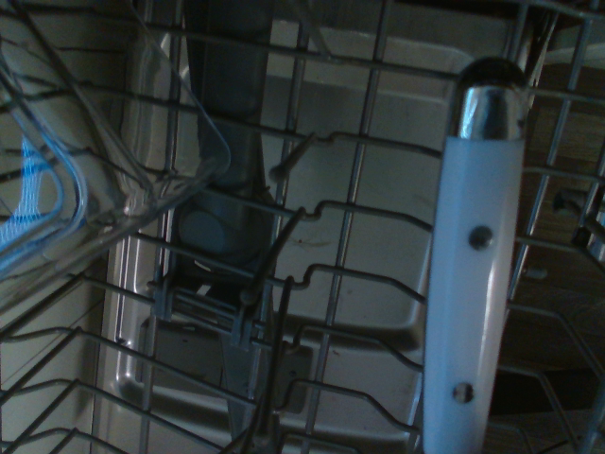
the spot at (351, 44) depth (from camera) = 610 mm
distance from the spot at (347, 285) to the spot at (336, 89) = 223 mm
closer to viewer the spot at (339, 78) vs the spot at (206, 287) = the spot at (206, 287)
depth reading for the spot at (336, 89) = 633 mm
greater camera distance (the spot at (181, 227), the spot at (347, 285)) = the spot at (347, 285)
spatial distance the spot at (206, 287) to the spot at (361, 362) = 413 mm
